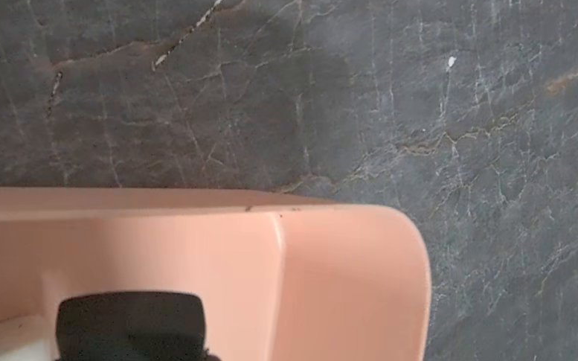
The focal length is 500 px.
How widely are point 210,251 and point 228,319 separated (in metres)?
0.02

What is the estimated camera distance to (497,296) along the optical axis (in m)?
0.27

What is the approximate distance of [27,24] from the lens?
8.9 cm

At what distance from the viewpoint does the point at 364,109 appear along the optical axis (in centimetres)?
17.7

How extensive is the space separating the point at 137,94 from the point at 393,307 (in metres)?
0.08

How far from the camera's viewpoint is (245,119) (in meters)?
0.14

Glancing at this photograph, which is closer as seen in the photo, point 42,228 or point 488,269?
point 42,228

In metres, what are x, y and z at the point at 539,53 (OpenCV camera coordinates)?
(0.104, -0.055, 0.258)

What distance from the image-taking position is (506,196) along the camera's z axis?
0.26 meters

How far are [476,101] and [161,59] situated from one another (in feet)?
0.49

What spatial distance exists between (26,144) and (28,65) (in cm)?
1.6

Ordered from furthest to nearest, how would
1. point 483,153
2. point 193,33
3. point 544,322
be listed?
1. point 544,322
2. point 483,153
3. point 193,33

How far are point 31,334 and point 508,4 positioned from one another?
215mm

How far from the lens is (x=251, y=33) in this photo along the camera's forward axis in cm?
13.5

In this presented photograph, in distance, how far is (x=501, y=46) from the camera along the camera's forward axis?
23.3 centimetres

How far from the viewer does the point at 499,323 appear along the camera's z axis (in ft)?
0.91

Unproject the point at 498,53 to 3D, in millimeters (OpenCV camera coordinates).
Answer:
(79, -50, 232)

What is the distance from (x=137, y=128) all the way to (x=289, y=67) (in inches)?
2.07

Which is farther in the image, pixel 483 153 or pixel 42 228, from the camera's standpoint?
pixel 483 153

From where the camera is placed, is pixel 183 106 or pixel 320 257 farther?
pixel 320 257

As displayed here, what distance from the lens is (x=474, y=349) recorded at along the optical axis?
264mm

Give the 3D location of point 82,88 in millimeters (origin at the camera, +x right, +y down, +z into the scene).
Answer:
(-45, -19, 101)

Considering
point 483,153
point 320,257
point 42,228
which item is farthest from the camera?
point 483,153
